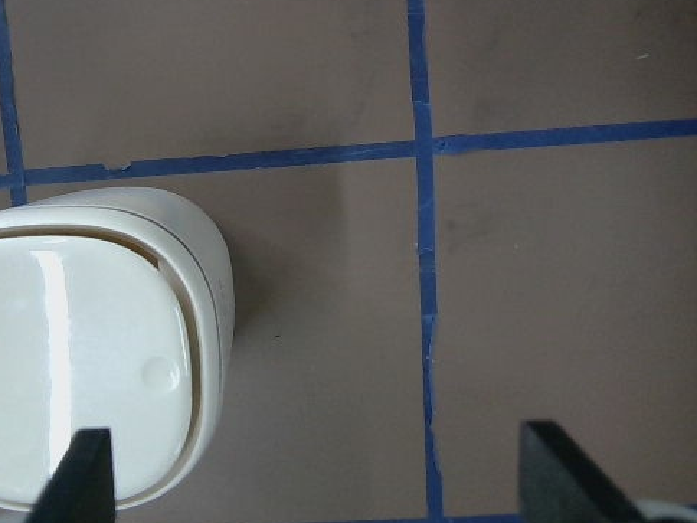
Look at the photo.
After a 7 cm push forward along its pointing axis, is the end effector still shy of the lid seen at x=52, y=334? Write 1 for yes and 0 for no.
1

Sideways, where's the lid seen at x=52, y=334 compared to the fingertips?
left 9.5 cm

